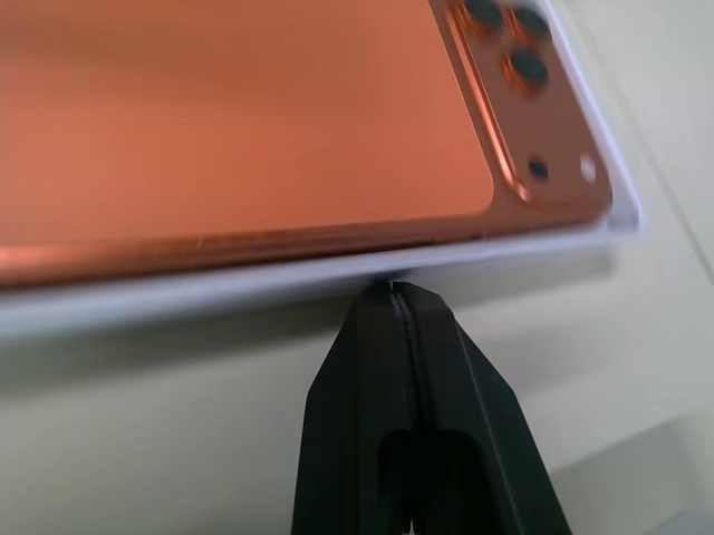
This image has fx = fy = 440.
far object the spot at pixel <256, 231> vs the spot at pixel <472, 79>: spot at pixel <472, 79>
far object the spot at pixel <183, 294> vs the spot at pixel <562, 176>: spot at pixel <562, 176>
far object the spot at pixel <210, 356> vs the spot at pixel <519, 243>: spot at pixel <519, 243>
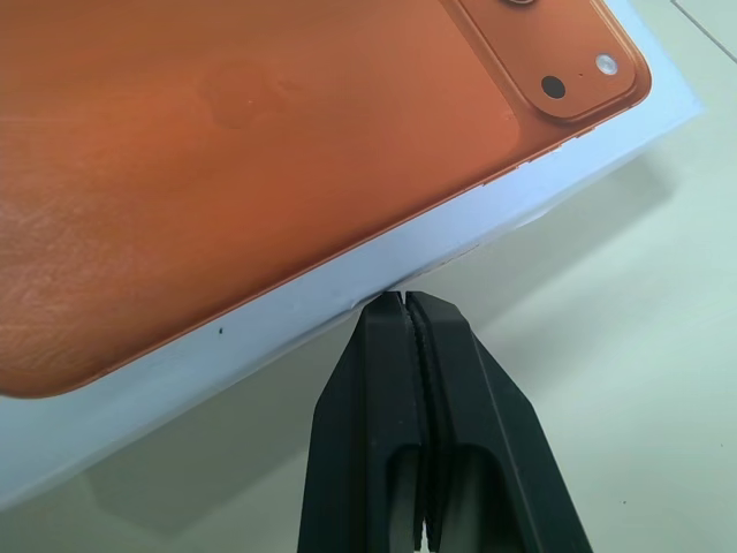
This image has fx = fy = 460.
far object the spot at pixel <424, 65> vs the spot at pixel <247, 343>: spot at pixel <424, 65>
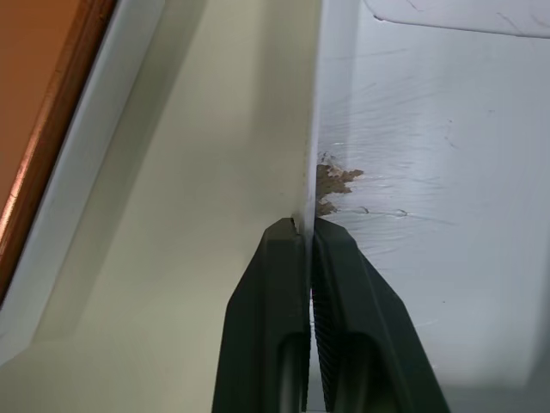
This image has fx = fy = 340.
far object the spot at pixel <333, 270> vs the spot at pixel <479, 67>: spot at pixel <479, 67>
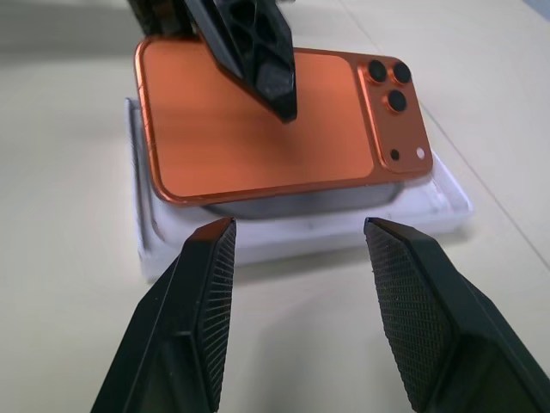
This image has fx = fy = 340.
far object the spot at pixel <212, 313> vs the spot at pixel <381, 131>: spot at pixel <381, 131>
